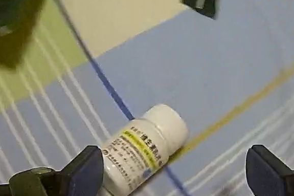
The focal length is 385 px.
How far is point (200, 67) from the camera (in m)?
0.22
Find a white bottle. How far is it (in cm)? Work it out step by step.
Location: (145, 151)
Endpoints: (122, 128), (158, 171)
Apparent size = √((158 − 122)² + (171 − 128)²) = 56 px
Physical size ≈ 2.6 cm
Depth = focal length × physical size / apparent size = 385 × 2.6 / 56 = 17.9 cm
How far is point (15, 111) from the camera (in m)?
0.18
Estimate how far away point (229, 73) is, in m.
0.23
